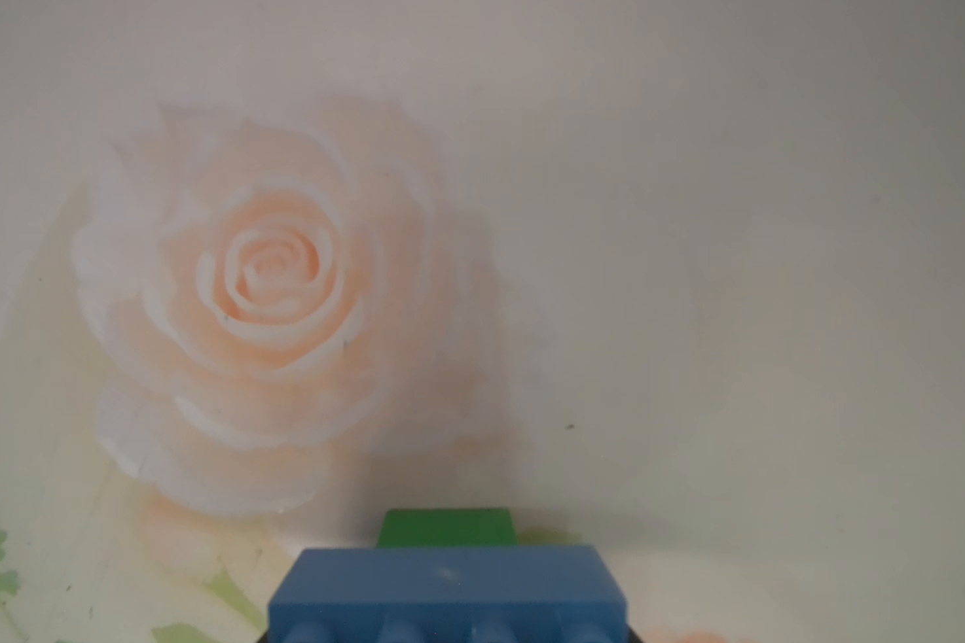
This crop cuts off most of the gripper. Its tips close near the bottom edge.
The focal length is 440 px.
Quick sanity check: is the light-blue brick at pixel (447, 626) closer than 1 centimeter to the end effector tips?
Answer: No
